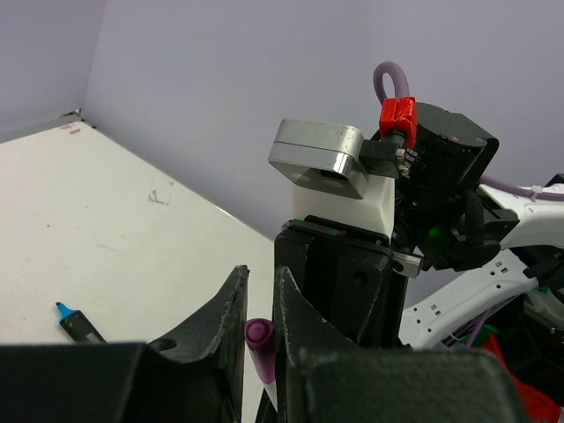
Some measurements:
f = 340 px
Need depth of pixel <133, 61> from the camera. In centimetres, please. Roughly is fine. 73
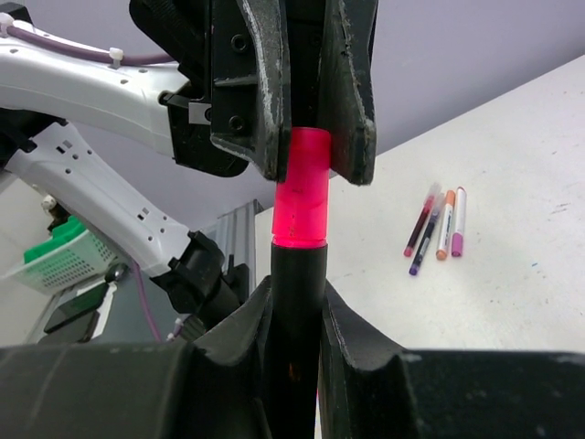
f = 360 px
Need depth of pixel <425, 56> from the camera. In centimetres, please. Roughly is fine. 63
